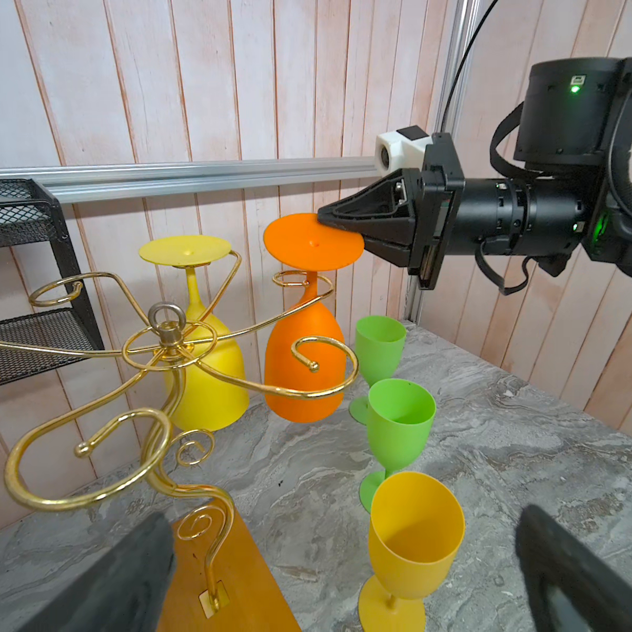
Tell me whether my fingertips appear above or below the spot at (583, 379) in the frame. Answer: below
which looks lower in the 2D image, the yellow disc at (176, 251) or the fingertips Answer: the fingertips
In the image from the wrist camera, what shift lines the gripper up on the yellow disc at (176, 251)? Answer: left 14 cm, then up 1 cm
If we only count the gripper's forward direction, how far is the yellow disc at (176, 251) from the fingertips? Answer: approx. 23 cm
